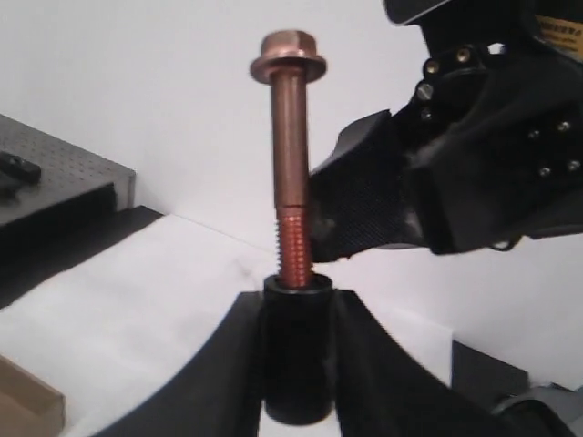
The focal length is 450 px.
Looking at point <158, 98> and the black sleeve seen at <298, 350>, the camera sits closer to the black sleeve seen at <298, 350>.
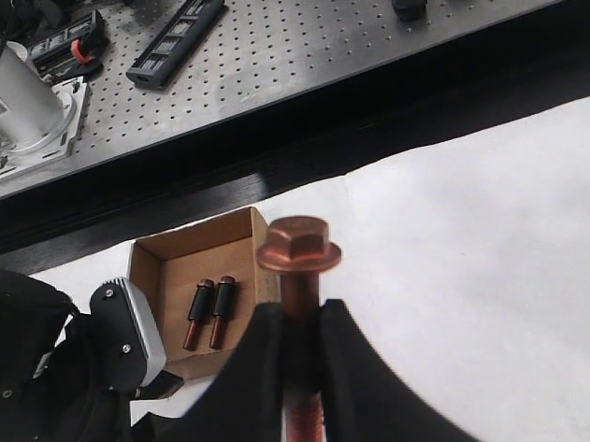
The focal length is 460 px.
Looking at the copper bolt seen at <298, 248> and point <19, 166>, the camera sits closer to the copper bolt seen at <298, 248>.
